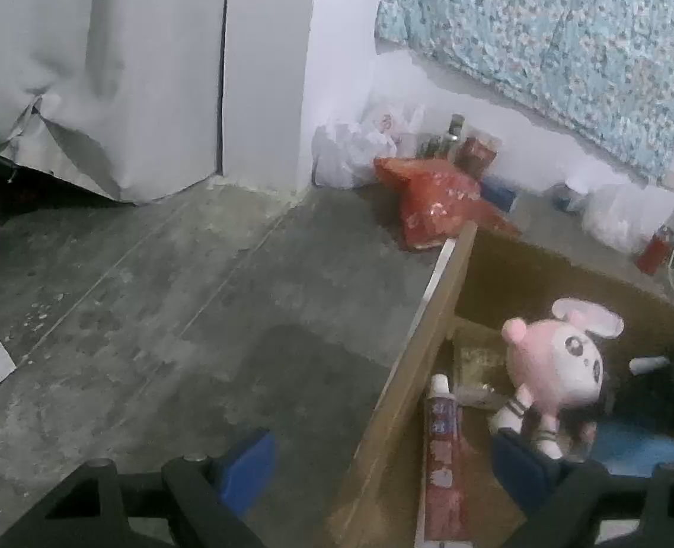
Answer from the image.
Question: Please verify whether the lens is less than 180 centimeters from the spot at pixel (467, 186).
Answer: Yes

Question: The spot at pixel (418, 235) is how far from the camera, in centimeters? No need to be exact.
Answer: It's roughly 123 centimeters from the lens.

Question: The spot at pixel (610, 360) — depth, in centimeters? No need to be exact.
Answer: Roughly 40 centimeters from the viewpoint.

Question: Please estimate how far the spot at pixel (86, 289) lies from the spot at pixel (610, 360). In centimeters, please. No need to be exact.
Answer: Looks like 114 centimeters.

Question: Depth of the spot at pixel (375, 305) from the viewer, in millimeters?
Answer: 1081 millimeters from the camera.

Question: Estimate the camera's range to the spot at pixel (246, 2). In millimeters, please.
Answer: About 1135 millimeters.

